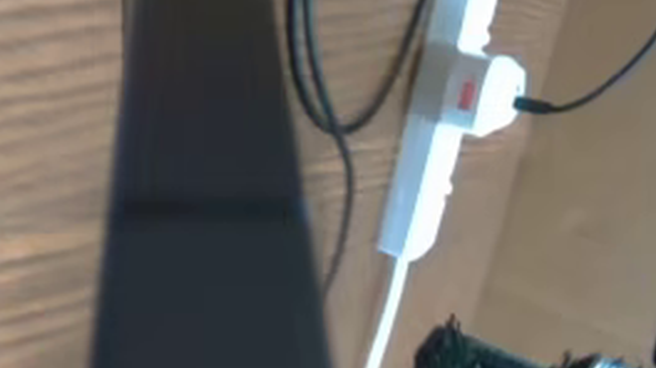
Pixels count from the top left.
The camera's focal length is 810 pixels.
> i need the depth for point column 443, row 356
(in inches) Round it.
The distance between the lens and point column 443, row 356 is 10 inches.
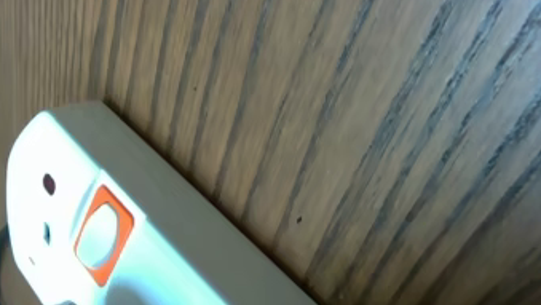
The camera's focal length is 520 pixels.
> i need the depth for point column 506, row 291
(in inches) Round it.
The distance between the lens and point column 506, row 291 is 3 inches.
